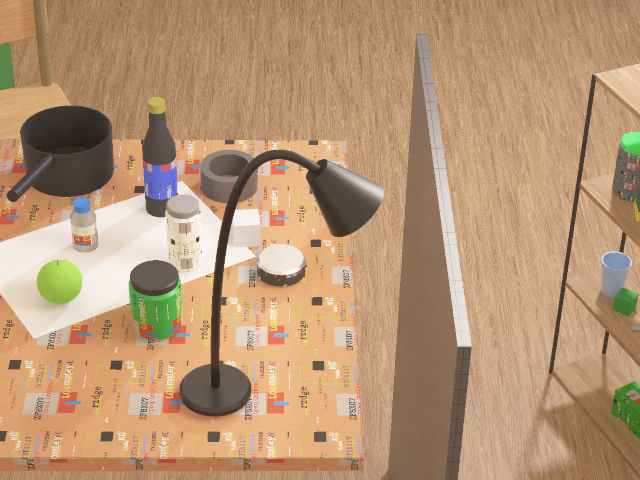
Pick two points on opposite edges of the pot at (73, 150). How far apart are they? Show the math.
True span ~ 16.5 cm
Opposite edges: (23, 155), (112, 147)
Apparent span = sqrt((112 - 23)**2 + (155 - 147)**2) = 89 px
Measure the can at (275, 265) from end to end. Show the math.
True span ~ 8.3 cm
Opposite edges: (257, 265), (305, 265)
Apparent span = 305 - 257 = 48 px
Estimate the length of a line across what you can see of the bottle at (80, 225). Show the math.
True span ~ 4.5 cm
Opposite edges: (71, 226), (96, 224)
Apparent span = sqrt((96 - 71)**2 + (226 - 224)**2) = 25 px
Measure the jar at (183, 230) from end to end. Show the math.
True span ~ 13.8 cm
Opposite edges: (182, 194), (185, 271)
Apparent span = sqrt((185 - 182)**2 + (271 - 194)**2) = 77 px
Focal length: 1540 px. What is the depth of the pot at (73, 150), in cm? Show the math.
Depth = focal length * true span / apparent span = 1540 * 16.5 / 89 = 285.5 cm
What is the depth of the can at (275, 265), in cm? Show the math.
Depth = focal length * true span / apparent span = 1540 * 8.3 / 48 = 266.3 cm
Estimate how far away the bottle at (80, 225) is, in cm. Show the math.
Depth = focal length * true span / apparent span = 1540 * 4.5 / 25 = 277.2 cm
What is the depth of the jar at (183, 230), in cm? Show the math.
Depth = focal length * true span / apparent span = 1540 * 13.8 / 77 = 276.0 cm
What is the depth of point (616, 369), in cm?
388.9
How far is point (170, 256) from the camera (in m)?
2.687
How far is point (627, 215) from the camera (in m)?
3.439
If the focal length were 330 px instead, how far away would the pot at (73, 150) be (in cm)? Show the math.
Depth = focal length * true span / apparent span = 330 * 16.5 / 89 = 61.2 cm
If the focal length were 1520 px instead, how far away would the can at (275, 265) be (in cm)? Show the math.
Depth = focal length * true span / apparent span = 1520 * 8.3 / 48 = 262.8 cm
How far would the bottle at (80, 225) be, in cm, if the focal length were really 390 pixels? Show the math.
Depth = focal length * true span / apparent span = 390 * 4.5 / 25 = 70.2 cm
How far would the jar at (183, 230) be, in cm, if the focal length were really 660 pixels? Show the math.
Depth = focal length * true span / apparent span = 660 * 13.8 / 77 = 118.3 cm
